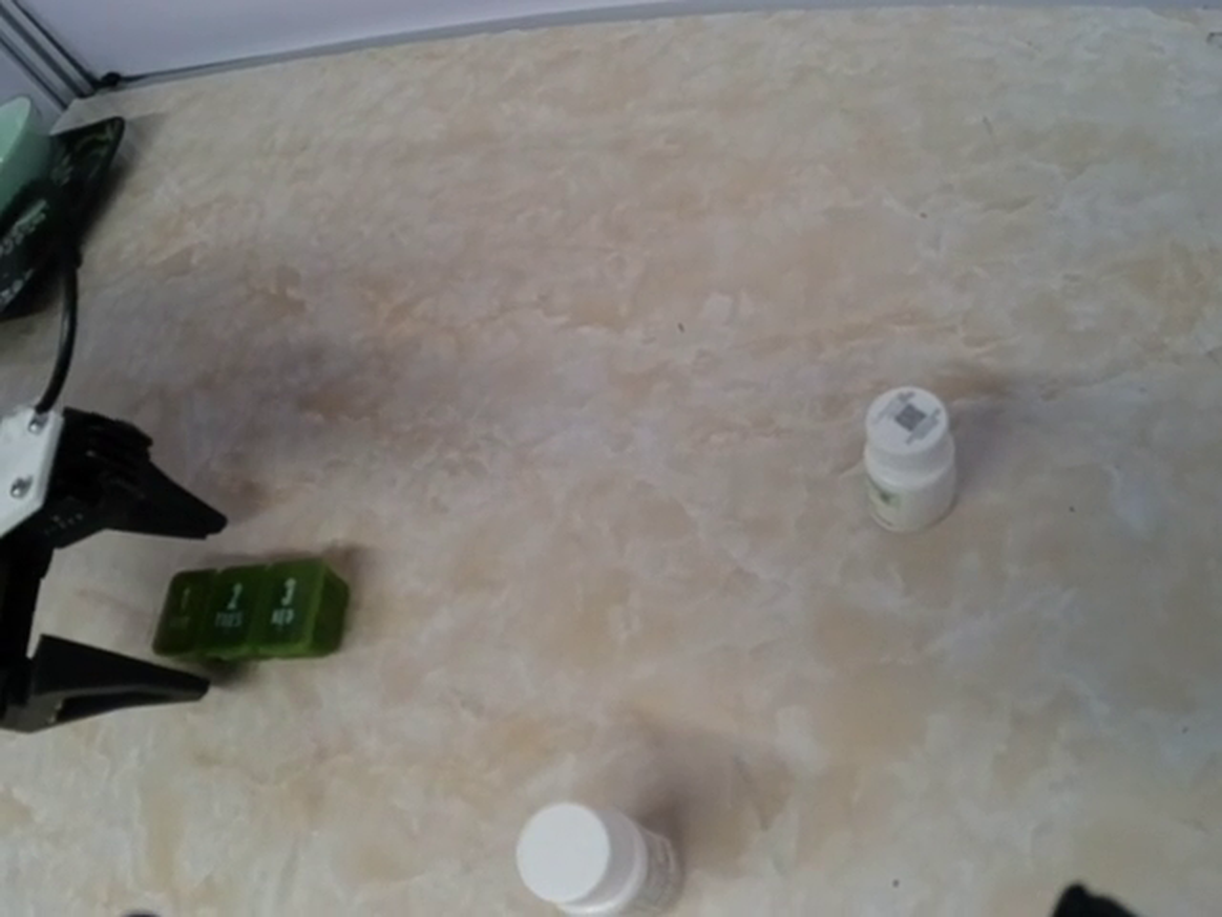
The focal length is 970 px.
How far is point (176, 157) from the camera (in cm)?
66.6
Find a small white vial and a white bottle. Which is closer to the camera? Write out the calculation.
Small white vial: at (909, 447), depth ≈ 29.1 cm
White bottle: at (587, 860), depth ≈ 25.5 cm
Depths: 25.5 < 29.1
Answer: white bottle
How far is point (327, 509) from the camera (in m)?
0.435
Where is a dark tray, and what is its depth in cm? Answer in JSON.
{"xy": [83, 151], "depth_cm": 70.4}
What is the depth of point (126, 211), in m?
0.658
